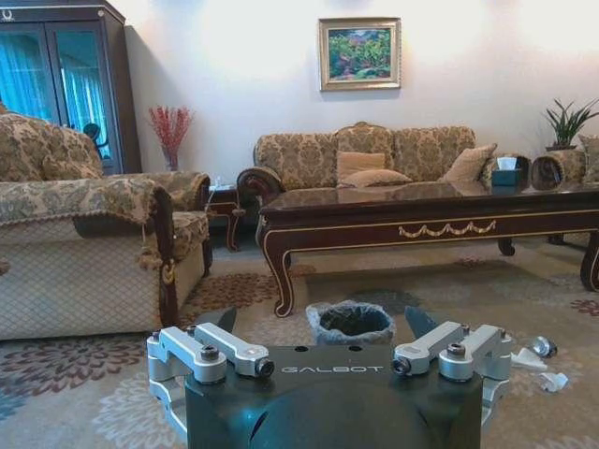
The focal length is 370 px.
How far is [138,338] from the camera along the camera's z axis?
61.53 inches

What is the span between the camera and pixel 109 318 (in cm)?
148.6

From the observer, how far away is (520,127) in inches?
148.96

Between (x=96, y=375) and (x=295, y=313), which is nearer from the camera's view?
(x=96, y=375)

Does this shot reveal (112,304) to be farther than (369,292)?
No

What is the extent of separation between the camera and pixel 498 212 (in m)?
1.688

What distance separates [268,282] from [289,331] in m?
0.687

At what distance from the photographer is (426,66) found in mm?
3632

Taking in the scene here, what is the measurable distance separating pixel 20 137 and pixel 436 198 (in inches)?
72.74

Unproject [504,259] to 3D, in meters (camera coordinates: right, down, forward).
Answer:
(1.345, 0.198, 2.421)

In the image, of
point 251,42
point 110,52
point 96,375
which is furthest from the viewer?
point 251,42

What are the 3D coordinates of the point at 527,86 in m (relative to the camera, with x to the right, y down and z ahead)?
(2.297, -1.455, 3.711)

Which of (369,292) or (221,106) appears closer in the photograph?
(369,292)

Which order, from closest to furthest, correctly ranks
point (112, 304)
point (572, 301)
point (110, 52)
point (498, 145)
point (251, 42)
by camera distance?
1. point (112, 304)
2. point (572, 301)
3. point (110, 52)
4. point (251, 42)
5. point (498, 145)

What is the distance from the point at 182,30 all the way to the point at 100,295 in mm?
2946

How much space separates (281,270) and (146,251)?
0.596 metres

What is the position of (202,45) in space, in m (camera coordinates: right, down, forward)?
(-0.939, -1.758, 3.493)

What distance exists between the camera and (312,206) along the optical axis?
161.4cm

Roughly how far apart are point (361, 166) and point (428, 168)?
0.644 meters

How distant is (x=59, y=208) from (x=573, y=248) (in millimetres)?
3062

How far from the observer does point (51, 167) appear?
5.588 ft

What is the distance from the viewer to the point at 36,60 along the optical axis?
122.60 inches

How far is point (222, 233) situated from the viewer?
356.9 cm
